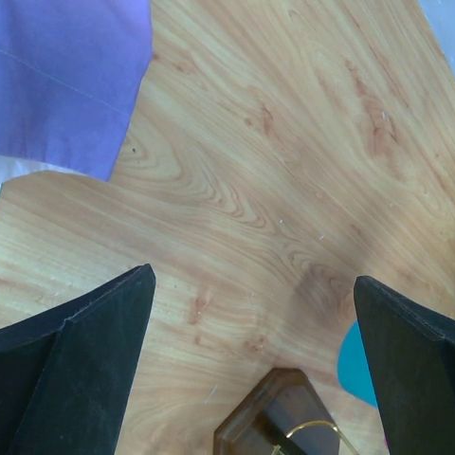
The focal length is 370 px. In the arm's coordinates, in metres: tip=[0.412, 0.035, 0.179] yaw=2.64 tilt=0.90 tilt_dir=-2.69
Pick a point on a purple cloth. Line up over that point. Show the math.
Purple cloth: at (44, 75)
Where the gripper would land: (125, 221)
Offset right in the image ≈ -0.054 m
Offset up in the image ≈ 0.090 m
Image right, in the arm's axes = (cos(yaw), sin(yaw)) = (cos(2.64), sin(2.64)) = (-0.877, 0.481)
Image up, in the arm's axes = (-sin(yaw), cos(yaw)) = (-0.481, -0.877)
Move = offset right × image right + offset up × image up = -0.054 × (-0.877, 0.481) + 0.090 × (-0.481, -0.877) = (0.004, -0.105) m
Target = tip + move = (0.412, 0.035) + (0.004, -0.105) = (0.416, -0.070) m
Distance to move = √(0.004² + (-0.105)²) = 0.105 m
Lined up before moving (within 0.02 m)? 0.105 ≥ 0.02, so no
